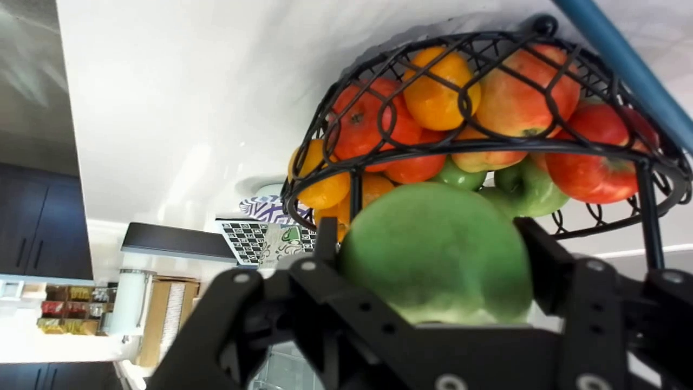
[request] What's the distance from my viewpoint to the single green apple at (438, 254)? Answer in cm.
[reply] ~13.0 cm
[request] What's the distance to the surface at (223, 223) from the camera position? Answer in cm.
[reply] ~81.6 cm
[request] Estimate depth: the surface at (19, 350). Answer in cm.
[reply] ~326.5 cm
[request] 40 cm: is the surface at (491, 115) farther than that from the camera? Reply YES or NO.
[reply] NO
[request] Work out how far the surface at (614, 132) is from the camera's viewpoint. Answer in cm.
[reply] ~23.9 cm
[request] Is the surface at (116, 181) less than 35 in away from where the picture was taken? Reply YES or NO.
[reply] YES
